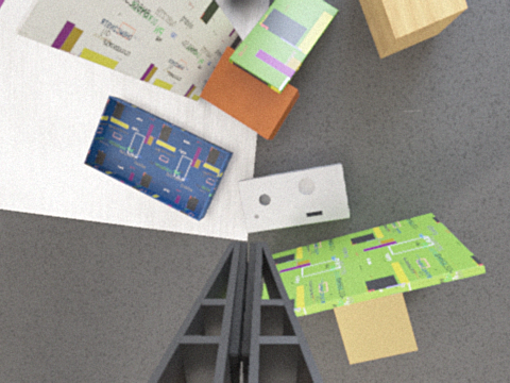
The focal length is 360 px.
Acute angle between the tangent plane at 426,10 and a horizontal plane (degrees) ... 0 deg
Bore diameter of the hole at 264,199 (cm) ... 1 cm
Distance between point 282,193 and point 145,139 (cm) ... 15 cm
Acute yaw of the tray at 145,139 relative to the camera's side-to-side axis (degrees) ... 25 deg
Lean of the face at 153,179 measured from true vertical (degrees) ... 90 deg
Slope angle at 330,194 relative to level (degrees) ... 0 deg
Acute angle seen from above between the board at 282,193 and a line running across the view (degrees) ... 10 deg
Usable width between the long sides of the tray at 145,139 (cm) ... 7 cm
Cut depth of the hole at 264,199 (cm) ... 1 cm
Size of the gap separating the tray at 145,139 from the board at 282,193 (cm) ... 2 cm
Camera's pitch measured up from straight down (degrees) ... 12 deg
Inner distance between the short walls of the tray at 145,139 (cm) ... 12 cm
